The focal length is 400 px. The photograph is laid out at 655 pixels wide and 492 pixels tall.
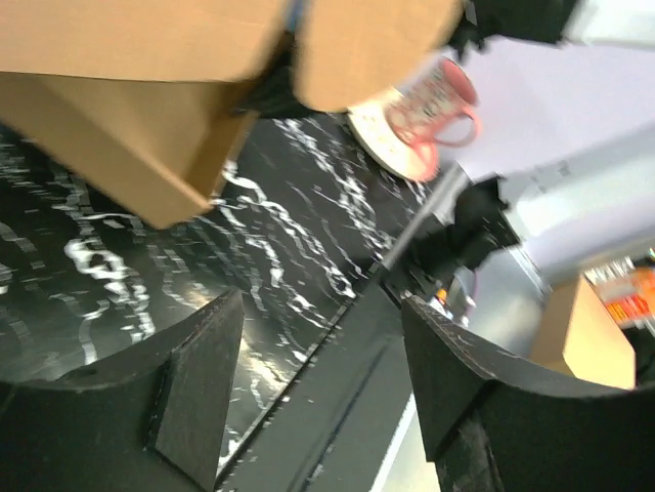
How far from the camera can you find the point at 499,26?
0.932 ft

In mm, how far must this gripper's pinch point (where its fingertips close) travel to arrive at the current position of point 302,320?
257

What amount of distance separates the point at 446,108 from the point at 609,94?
10.14 inches

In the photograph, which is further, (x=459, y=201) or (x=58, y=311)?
(x=459, y=201)

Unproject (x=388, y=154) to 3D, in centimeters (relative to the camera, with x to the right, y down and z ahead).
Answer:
(9.2, -14.8, 61.8)

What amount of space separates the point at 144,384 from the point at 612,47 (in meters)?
0.743

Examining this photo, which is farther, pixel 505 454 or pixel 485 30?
pixel 485 30

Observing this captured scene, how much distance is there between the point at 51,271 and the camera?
11.10 inches

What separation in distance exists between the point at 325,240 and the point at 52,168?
0.887 feet

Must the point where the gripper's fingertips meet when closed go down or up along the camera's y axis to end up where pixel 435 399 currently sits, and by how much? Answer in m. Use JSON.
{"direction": "down", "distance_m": 0.018}

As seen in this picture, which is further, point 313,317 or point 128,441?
point 313,317

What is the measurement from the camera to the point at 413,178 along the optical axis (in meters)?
0.631

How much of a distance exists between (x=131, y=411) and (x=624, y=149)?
1.522 ft

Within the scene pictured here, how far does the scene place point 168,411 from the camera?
0.082 metres

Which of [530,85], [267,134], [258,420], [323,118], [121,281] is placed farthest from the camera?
[530,85]

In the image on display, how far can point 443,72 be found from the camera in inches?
22.72

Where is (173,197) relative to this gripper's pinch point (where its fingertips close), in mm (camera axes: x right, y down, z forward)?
(-107, -56, 129)

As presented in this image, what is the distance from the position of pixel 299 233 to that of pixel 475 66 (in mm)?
465

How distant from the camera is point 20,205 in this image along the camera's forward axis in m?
0.287

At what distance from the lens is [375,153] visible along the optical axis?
59.3 cm

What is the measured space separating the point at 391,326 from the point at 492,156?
0.447 m

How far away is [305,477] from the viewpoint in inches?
13.06

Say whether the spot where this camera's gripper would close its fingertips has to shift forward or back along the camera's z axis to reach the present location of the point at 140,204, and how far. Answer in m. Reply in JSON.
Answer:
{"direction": "forward", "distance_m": 0.143}

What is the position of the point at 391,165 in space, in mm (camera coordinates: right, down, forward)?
(95, -128, 606)

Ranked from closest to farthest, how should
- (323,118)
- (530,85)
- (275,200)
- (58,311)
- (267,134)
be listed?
(58,311)
(275,200)
(267,134)
(323,118)
(530,85)

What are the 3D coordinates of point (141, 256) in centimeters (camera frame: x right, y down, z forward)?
(-15.4, 0.6, 32.7)

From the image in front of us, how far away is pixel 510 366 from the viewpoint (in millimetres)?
79
